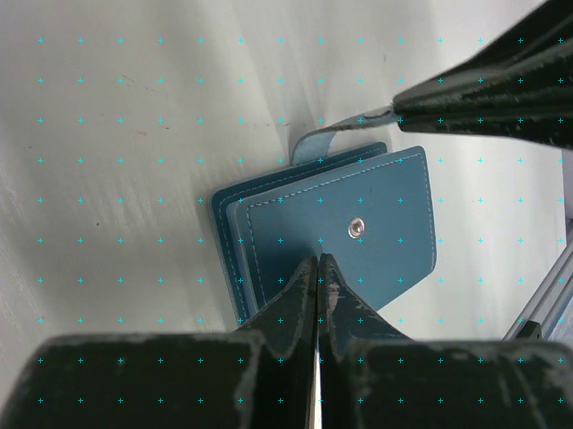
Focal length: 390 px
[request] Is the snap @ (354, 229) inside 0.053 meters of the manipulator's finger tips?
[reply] yes
